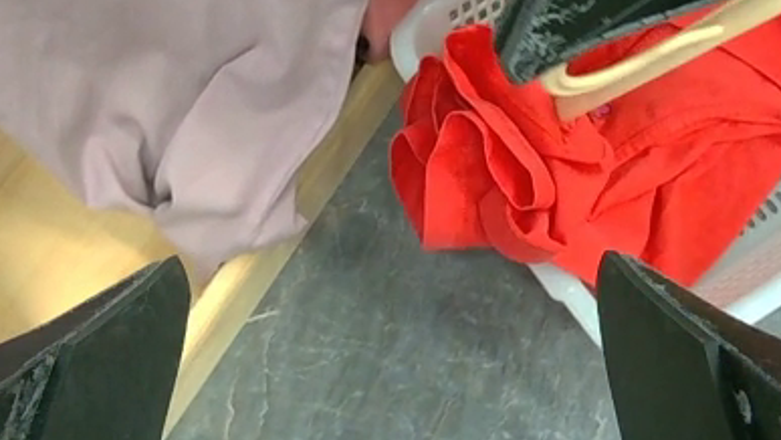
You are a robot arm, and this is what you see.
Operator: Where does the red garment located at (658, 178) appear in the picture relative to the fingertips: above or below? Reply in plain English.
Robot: The red garment located at (658, 178) appears above the fingertips in the picture.
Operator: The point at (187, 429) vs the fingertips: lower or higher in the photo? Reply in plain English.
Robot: In the photo, the point at (187, 429) appears lower than the fingertips.
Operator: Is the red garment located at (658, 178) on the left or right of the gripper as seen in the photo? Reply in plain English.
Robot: The lateral correction needed for the red garment located at (658, 178) is to the right.
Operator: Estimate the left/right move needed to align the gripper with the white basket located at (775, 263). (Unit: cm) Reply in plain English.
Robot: The arm's lateral step to align the jaws with the white basket is 21.1 cm right.
